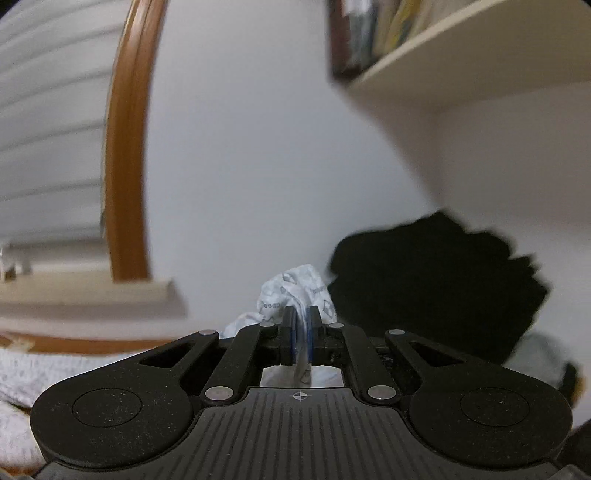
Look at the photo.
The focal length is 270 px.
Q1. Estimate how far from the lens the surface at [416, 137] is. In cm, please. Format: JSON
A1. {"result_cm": 42.2}

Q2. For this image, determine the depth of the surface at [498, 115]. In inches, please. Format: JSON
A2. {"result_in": 12.5}

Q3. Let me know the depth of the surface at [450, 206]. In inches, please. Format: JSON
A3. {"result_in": 17.8}

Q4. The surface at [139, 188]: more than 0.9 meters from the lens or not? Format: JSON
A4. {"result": false}

